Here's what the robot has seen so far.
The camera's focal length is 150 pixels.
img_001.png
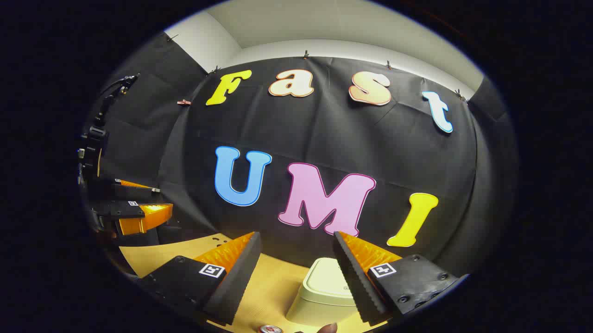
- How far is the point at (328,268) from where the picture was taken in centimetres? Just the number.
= 33.2
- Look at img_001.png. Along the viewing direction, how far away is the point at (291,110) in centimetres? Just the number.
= 61.4
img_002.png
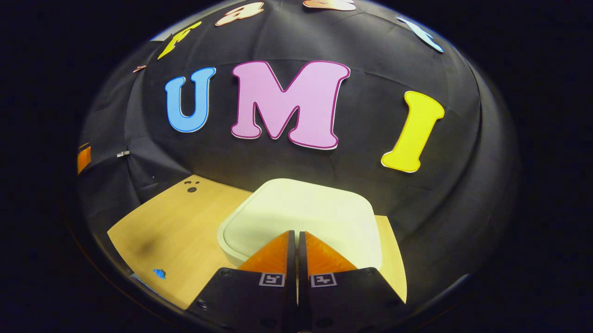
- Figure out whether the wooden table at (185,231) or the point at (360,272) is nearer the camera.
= point at (360,272)
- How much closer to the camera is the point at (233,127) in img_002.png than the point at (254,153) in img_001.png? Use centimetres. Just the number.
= 18.2
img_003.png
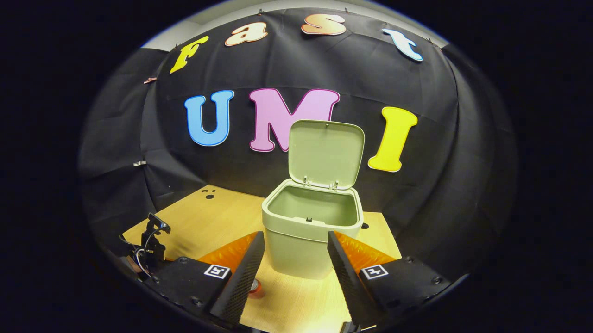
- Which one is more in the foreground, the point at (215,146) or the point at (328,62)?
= point at (328,62)
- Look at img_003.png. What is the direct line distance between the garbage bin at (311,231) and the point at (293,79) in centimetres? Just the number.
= 56.0
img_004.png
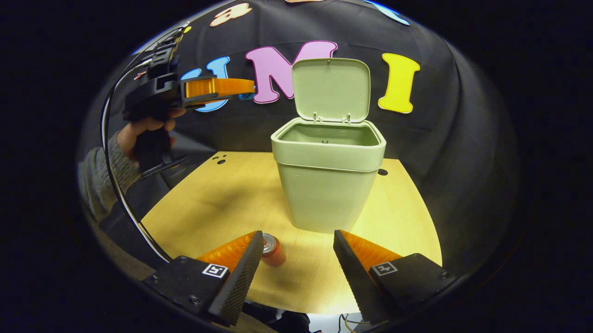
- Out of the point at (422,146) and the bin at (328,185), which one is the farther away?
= point at (422,146)
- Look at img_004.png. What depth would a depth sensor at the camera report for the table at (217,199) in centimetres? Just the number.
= 50.1
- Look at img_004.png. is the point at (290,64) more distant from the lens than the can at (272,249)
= yes
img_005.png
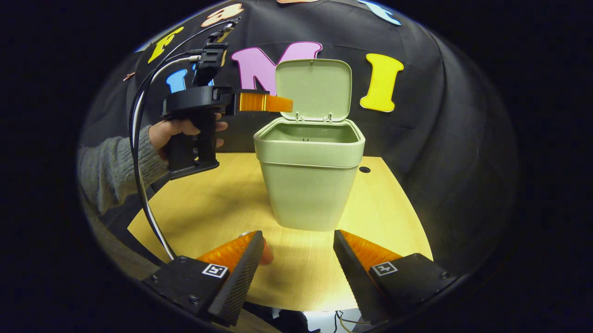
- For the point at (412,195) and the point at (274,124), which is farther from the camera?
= point at (412,195)
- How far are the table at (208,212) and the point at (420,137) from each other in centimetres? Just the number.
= 97.9
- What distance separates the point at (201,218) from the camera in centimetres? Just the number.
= 40.0
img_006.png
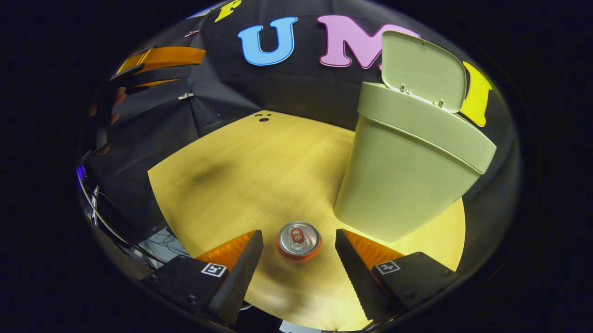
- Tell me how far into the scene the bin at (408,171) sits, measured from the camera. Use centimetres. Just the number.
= 13.5
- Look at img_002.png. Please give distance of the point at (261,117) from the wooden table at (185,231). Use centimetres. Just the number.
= 51.9
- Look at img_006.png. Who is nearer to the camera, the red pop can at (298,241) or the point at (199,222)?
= red pop can at (298,241)
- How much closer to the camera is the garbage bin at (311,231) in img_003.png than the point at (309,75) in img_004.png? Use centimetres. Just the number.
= 6.1
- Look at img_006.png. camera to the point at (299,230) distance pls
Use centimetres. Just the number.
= 16.2
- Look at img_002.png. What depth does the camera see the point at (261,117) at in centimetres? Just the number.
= 41.0
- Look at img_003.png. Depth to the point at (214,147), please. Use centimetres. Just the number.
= 66.4
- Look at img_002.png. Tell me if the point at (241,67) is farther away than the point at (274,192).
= yes
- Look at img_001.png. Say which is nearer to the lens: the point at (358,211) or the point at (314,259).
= point at (358,211)
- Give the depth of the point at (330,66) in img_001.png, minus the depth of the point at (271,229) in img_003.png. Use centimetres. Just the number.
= 34.1
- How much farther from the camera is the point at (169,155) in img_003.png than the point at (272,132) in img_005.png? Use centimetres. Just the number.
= 38.3
